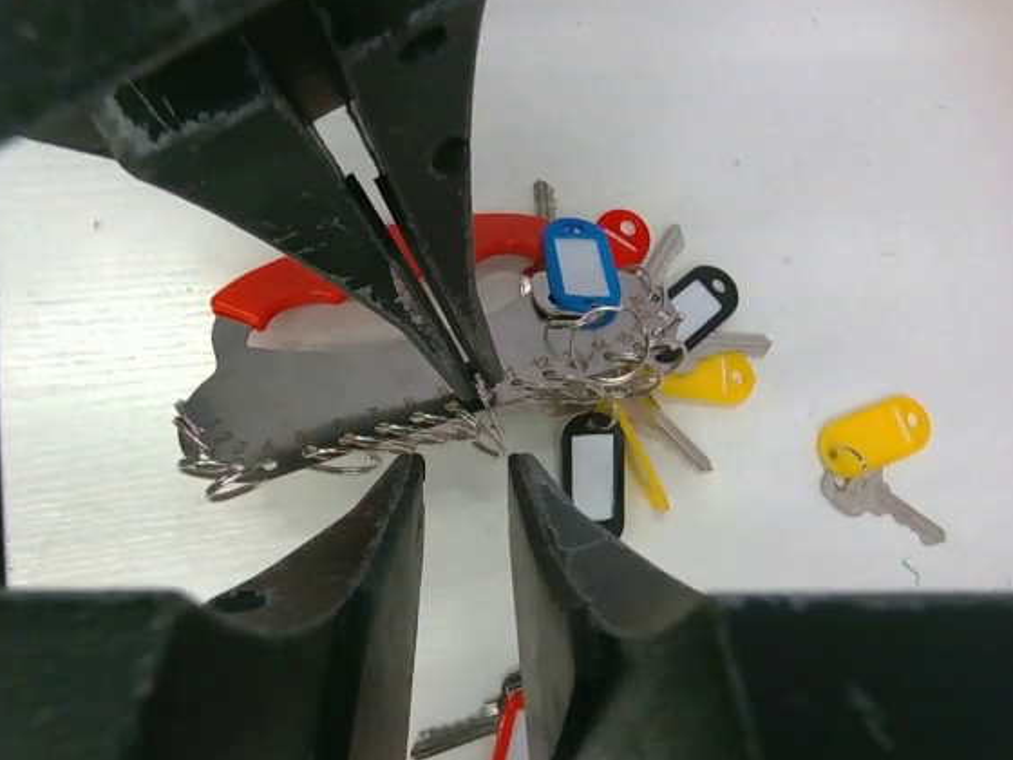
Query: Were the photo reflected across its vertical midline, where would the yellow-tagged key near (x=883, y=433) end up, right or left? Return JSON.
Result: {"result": "left"}
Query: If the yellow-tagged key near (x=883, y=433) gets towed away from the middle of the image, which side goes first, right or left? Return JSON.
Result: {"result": "right"}
